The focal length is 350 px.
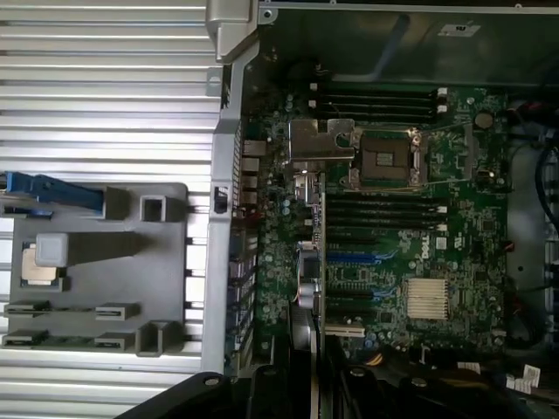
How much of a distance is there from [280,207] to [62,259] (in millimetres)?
222

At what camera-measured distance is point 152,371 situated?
0.414 m

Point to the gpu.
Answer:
(316, 262)

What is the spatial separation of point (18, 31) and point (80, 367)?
44.3cm

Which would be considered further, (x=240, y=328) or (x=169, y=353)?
(x=169, y=353)

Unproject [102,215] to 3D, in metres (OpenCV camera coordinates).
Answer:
(-0.201, 0.002, 0.390)

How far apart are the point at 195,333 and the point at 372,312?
0.213 metres

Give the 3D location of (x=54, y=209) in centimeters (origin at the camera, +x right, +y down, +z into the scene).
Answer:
(-26.8, -0.4, 40.8)

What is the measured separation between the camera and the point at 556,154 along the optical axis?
14.37 inches

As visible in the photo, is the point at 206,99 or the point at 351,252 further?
the point at 206,99

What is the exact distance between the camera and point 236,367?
0.950 ft

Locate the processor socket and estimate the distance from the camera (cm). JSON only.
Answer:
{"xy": [383, 161], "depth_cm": 40.1}

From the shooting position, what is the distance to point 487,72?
0.372 m

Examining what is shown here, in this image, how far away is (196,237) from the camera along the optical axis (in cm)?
42.3

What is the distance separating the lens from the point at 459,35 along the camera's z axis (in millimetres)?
305

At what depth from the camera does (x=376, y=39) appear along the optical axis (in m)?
0.318

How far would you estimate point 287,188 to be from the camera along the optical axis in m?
0.402

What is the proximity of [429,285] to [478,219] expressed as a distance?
0.317 ft
